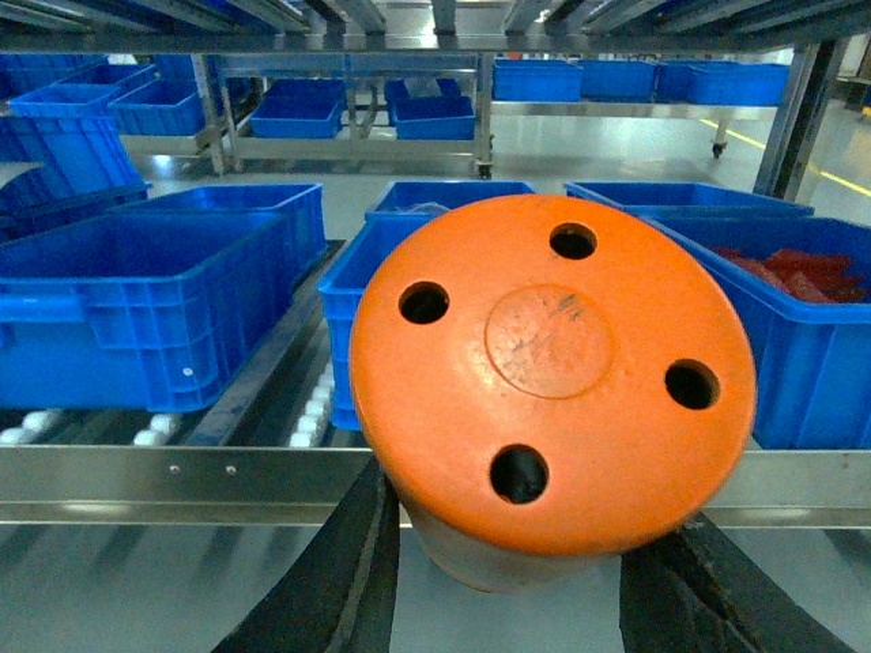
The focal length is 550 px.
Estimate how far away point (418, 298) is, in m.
0.073
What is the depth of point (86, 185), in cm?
113.4
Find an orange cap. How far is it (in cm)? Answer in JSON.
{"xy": [551, 369], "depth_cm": 6.6}
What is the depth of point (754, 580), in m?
0.069
